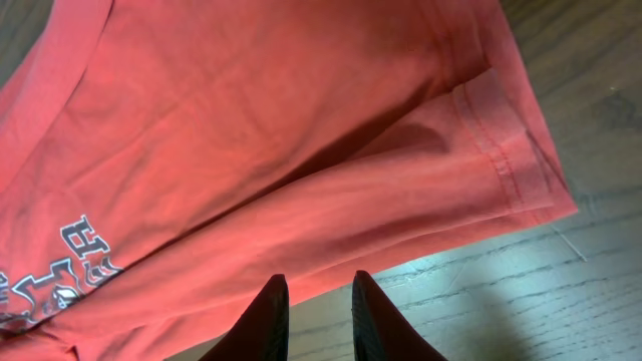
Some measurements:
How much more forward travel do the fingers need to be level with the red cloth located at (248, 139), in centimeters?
12.8
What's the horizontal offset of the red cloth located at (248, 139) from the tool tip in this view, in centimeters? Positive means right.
-4.5
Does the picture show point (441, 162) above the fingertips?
yes
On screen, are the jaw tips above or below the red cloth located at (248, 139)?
below
